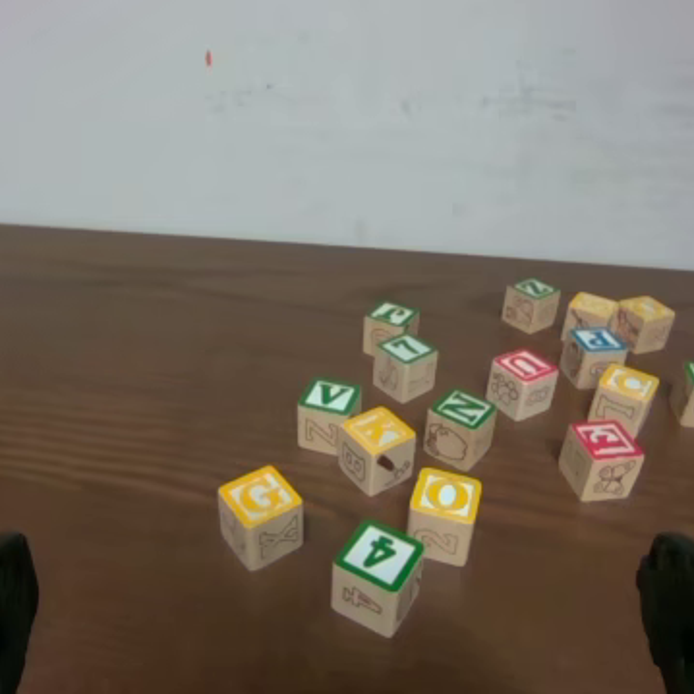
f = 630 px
how far ahead of the gripper tips is the cube at (602,453) along its axis
I need it in centimeters. Number only.
Answer:
19.3
Measure the gap from the fingertips to the wooden block at (447,493). I need it in centimeters. Number only.
Answer:
20.9
If the gripper were to line up with the cube at (602,453), would it shift left or right?
Answer:
right
